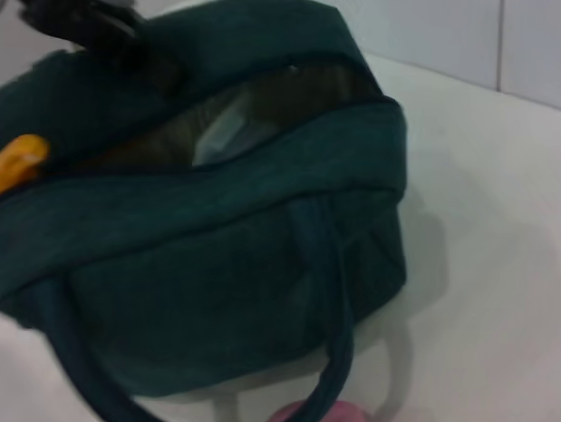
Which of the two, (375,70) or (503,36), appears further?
(375,70)

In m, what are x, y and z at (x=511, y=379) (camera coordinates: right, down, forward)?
(0.127, 0.093, 0.304)

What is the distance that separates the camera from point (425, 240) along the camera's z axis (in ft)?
1.271

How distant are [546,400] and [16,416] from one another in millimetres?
322

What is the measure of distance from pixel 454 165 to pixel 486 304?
0.439 feet

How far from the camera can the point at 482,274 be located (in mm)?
357

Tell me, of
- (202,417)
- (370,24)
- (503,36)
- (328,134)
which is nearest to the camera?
(328,134)

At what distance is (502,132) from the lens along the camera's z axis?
0.448 m

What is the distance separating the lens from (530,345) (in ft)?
1.036

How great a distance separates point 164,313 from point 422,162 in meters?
0.269

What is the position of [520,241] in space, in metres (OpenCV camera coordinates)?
(0.161, 0.021, 0.369)

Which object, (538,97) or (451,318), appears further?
(538,97)

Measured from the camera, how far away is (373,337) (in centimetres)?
34.3

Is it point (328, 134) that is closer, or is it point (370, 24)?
point (328, 134)

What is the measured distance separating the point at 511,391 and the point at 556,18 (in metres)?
0.274

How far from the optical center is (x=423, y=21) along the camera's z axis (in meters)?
0.497

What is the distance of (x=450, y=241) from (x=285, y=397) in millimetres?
155

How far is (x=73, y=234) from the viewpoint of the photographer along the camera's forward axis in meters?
0.235

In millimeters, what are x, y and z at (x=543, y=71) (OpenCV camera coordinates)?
(209, -111, 441)

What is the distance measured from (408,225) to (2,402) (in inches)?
12.01

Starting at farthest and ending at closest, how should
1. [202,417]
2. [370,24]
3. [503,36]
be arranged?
[370,24], [503,36], [202,417]

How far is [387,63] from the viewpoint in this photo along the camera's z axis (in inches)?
21.94

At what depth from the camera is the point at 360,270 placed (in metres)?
0.321
